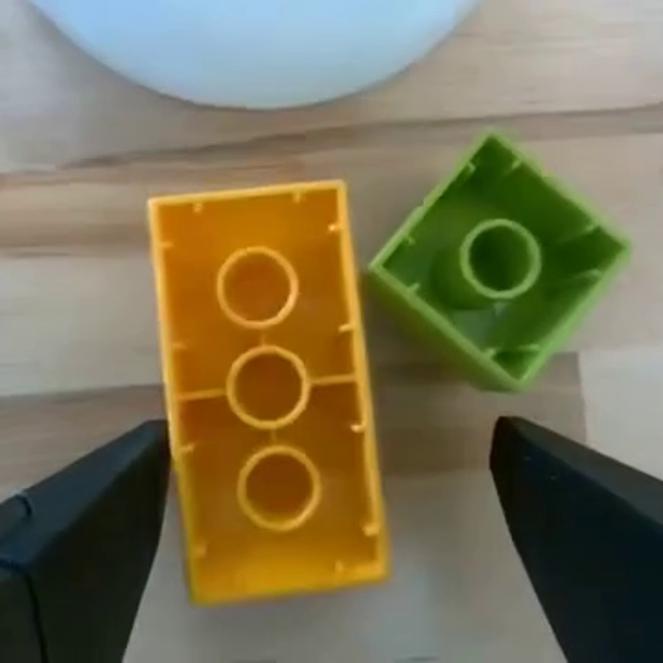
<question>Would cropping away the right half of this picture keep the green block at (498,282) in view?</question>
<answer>No.</answer>
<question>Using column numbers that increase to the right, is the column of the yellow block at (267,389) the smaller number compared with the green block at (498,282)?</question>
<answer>Yes.</answer>
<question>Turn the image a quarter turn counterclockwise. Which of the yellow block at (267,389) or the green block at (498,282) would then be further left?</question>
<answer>The green block.</answer>
